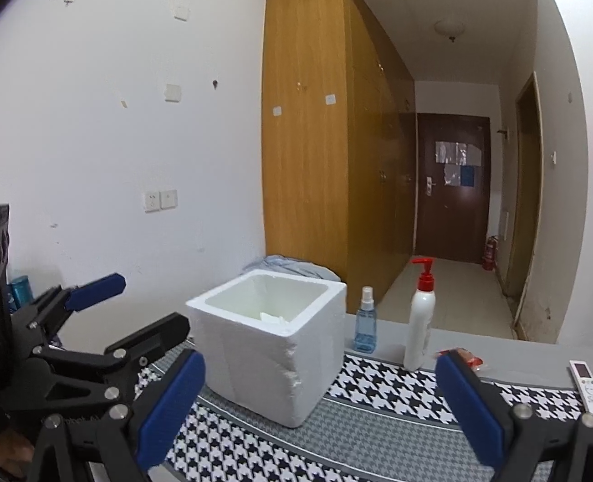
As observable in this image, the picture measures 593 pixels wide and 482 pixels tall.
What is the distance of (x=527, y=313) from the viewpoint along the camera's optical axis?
4.720 ft

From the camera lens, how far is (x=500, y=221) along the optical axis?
2.89 m

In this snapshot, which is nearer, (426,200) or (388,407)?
(388,407)

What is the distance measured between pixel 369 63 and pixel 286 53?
1.946 ft

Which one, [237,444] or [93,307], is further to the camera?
[93,307]

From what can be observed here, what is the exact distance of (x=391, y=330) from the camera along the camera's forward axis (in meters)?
0.56

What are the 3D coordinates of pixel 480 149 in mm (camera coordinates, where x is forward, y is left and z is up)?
(2967, -2372, 1286)

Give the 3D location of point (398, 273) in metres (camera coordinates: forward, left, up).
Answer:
(2.960, -1.134, -0.347)

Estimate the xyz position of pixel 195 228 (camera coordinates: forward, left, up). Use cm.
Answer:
(136.9, 52.0, 7.0)

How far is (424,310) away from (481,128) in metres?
3.72

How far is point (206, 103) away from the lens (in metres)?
1.31

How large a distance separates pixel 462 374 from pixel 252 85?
6.101ft

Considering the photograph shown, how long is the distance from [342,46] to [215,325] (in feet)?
5.29

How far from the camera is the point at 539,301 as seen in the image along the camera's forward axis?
48.93 inches

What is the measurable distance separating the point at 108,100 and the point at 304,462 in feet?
4.34

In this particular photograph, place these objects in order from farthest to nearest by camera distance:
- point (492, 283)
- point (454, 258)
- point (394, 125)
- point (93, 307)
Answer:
1. point (454, 258)
2. point (492, 283)
3. point (394, 125)
4. point (93, 307)

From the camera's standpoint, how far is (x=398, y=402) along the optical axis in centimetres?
34.9

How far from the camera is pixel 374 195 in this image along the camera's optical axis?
1.91m

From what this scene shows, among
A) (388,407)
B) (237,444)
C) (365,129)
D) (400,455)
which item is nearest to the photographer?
(400,455)

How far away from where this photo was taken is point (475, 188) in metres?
3.12

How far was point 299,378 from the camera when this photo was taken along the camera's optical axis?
30.6 centimetres

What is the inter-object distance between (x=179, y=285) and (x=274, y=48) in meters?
1.58

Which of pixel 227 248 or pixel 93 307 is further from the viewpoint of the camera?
pixel 227 248
